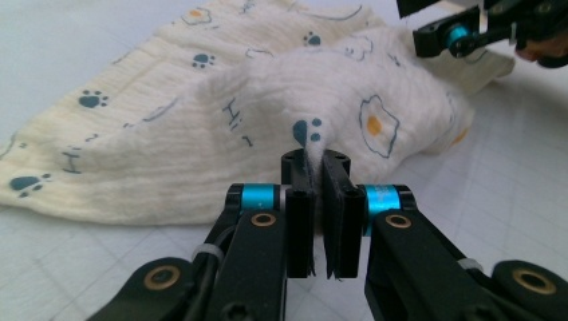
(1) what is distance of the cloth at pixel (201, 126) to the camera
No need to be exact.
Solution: approx. 14 cm
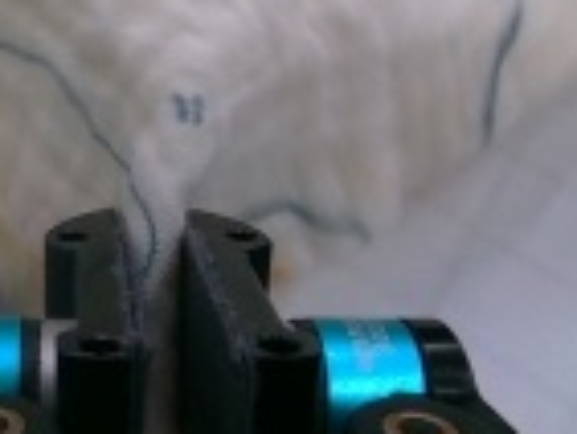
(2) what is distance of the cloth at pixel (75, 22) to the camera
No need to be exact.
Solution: approx. 10 cm
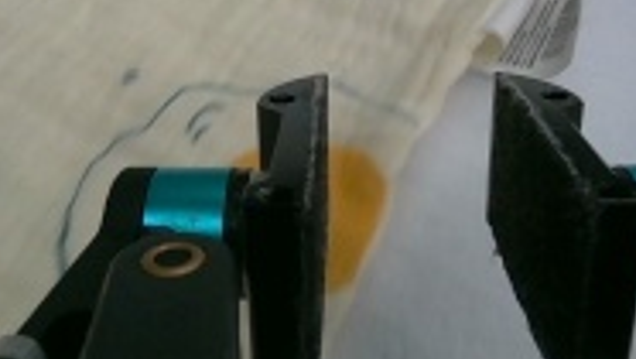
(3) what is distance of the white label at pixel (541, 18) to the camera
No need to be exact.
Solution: approx. 18 cm
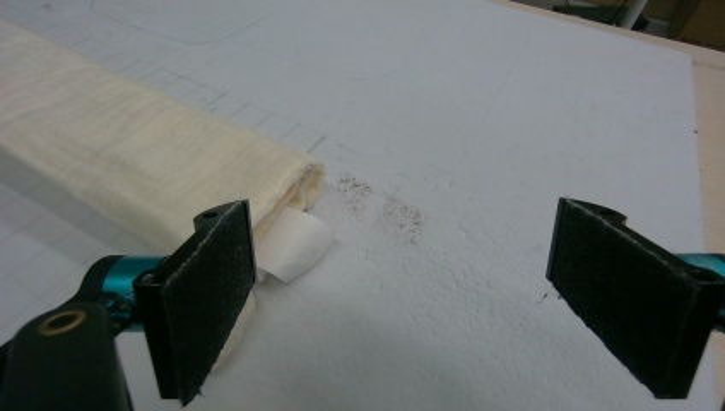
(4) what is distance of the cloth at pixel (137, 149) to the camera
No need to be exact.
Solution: approx. 16 cm
